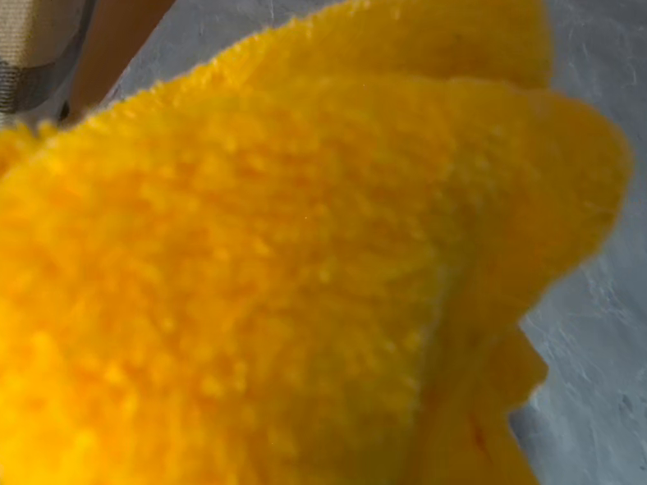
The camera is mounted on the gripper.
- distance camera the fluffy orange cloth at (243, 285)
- Approx. 0.052 metres.
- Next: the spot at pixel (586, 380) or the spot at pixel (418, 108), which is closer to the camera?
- The spot at pixel (418, 108).
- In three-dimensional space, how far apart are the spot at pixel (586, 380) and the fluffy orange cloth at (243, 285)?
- Approx. 0.345 metres.
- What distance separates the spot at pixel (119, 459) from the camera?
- Approx. 0.049 metres.
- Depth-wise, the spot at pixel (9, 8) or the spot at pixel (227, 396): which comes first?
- The spot at pixel (227, 396).
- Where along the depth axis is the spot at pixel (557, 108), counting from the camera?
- Approx. 0.072 metres.
